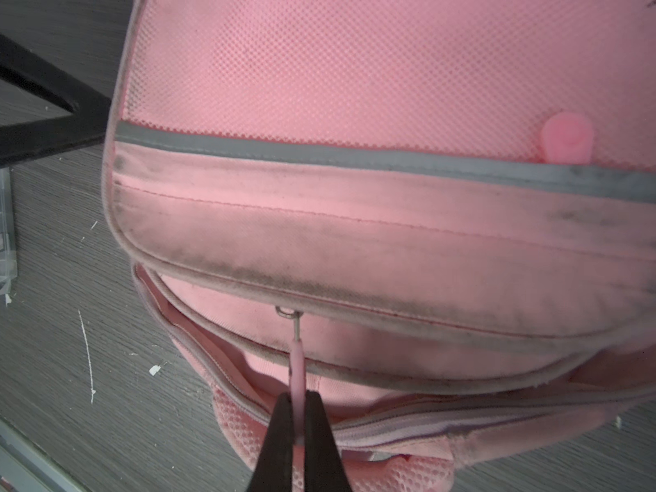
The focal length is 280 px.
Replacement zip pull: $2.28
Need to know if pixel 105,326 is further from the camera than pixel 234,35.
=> yes
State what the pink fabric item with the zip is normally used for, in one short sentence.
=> It looks like a bag or backpack, which is normally used for carrying and storing belongings.
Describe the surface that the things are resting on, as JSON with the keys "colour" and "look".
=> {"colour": "dark grey", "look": "wood-grained with a few pale marks and scraps"}
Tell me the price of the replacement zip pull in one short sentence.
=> The replacement zip pull costs $2.28.
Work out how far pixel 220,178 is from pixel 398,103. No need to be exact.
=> 7 cm
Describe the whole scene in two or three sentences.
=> A pink fabric bag with mesh areas, grey trim and an open zip fills most of the view. Dark gripper fingers reach in from the bottom edge, by a pink zip pull. The bag rests on a dark grey, wood-grained surface with a few pale marks, and a black object shows at the upper left.
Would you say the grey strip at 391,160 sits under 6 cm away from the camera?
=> no
